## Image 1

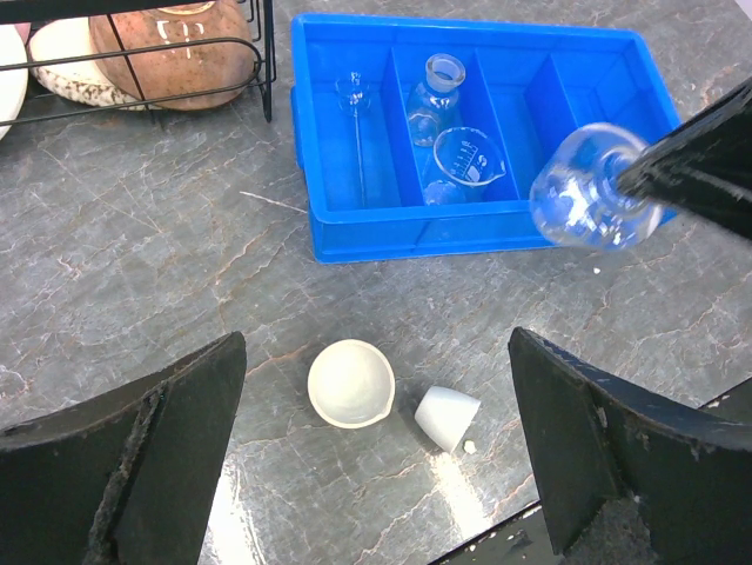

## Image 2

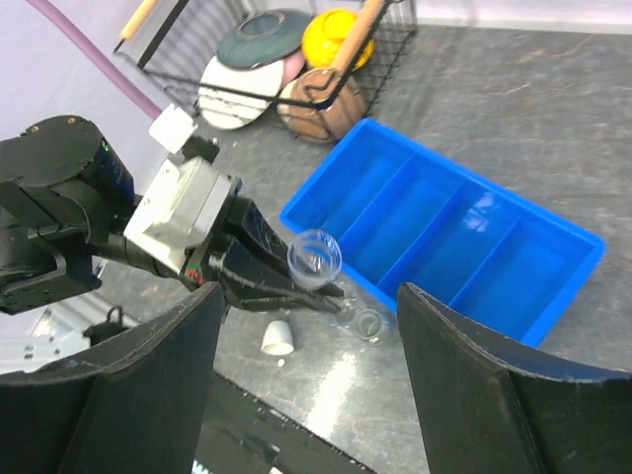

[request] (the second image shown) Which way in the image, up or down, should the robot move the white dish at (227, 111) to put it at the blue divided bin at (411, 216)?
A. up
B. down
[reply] B. down
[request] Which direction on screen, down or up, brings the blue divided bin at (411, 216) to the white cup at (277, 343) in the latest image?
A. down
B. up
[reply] A. down
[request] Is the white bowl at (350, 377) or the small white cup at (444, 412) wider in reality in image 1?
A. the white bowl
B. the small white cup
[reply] A. the white bowl
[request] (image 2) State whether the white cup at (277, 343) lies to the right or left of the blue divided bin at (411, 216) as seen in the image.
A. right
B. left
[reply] B. left
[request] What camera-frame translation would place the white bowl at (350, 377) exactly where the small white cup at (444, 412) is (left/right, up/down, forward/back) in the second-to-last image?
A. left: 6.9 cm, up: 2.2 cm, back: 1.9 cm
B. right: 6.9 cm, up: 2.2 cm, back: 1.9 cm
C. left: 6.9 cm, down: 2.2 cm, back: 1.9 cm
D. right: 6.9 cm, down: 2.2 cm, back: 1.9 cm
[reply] D. right: 6.9 cm, down: 2.2 cm, back: 1.9 cm
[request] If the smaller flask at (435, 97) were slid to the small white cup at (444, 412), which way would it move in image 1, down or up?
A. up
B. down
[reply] B. down
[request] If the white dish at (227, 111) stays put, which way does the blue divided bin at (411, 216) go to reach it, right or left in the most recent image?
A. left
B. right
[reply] A. left
